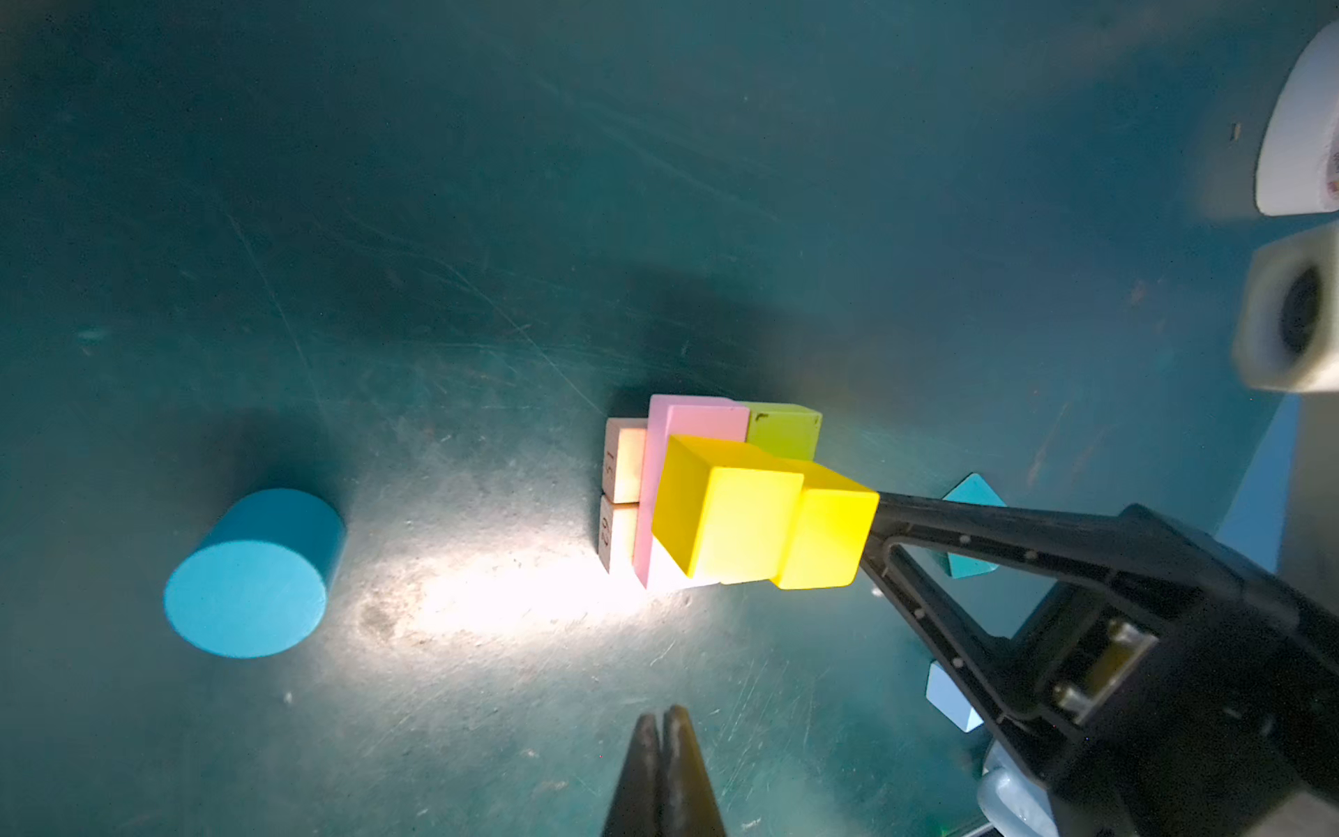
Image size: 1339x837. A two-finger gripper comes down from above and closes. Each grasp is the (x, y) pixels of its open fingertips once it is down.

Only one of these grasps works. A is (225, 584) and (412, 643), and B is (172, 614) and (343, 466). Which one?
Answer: B

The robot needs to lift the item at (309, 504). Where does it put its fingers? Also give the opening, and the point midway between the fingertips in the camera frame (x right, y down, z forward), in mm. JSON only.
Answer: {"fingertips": [[160, 511], [377, 586]], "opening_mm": 52, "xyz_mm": [-105, 22, 129]}

